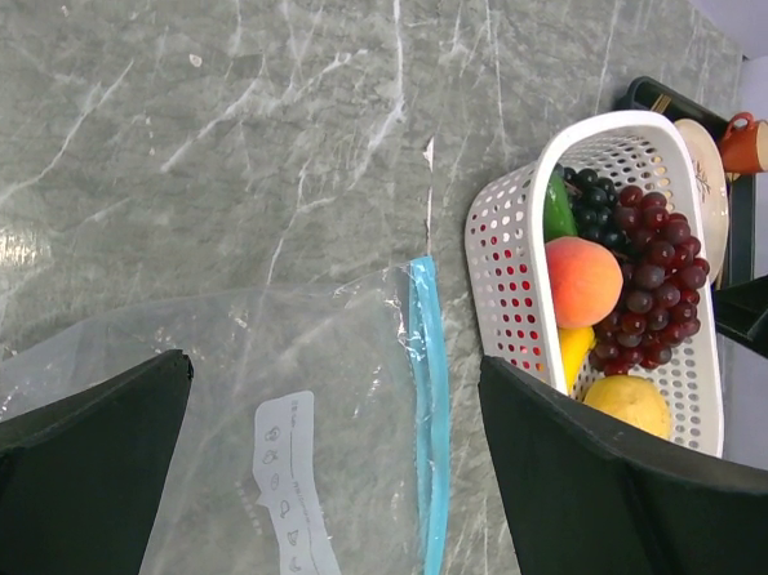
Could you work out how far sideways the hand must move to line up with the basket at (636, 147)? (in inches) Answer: right 9.6 inches
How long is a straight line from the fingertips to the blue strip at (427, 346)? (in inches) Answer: 8.0 inches
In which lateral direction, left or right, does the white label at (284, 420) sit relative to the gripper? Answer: left
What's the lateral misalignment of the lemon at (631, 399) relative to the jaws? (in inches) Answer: right 9.5 inches
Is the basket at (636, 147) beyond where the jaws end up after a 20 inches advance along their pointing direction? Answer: no
